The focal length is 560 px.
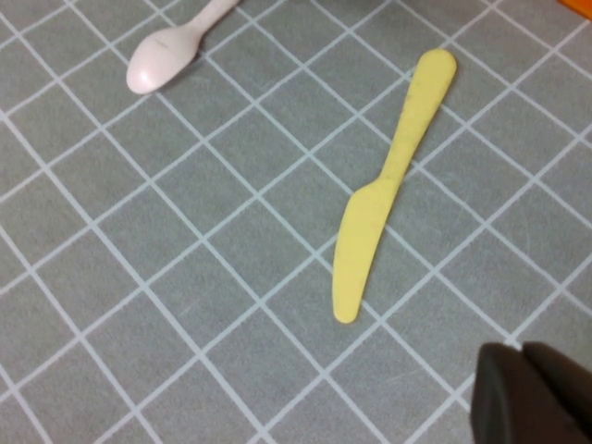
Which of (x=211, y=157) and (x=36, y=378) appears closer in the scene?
(x=36, y=378)

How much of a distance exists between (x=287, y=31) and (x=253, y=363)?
0.677 ft

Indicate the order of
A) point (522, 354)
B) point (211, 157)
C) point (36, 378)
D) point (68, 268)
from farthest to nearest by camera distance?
point (211, 157) → point (68, 268) → point (36, 378) → point (522, 354)

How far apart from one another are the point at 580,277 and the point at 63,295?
0.263 m

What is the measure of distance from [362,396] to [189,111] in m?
0.189

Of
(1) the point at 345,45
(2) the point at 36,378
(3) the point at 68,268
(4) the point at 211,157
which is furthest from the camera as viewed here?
(1) the point at 345,45

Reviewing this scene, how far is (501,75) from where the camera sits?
33.5cm

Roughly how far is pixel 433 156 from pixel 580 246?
8.9 centimetres

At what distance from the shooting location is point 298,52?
13.66 inches

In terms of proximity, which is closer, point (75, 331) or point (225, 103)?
point (75, 331)

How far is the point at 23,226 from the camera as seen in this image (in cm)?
30.7

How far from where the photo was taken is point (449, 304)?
11.08 inches

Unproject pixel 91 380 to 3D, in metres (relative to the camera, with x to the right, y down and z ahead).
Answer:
(-0.099, 0.071, 0.274)

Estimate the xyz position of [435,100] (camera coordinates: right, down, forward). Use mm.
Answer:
(81, -78, 324)

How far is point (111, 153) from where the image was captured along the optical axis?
1.060 ft

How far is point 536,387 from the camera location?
95mm

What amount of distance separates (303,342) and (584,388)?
189mm

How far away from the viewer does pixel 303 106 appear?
13.03 inches

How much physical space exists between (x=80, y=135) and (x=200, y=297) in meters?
0.124

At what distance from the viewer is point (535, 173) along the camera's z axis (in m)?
0.309

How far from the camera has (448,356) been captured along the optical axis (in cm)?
27.1

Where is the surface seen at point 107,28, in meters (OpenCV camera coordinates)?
(-0.118, -0.131, 0.359)

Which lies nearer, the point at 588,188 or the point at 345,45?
the point at 588,188
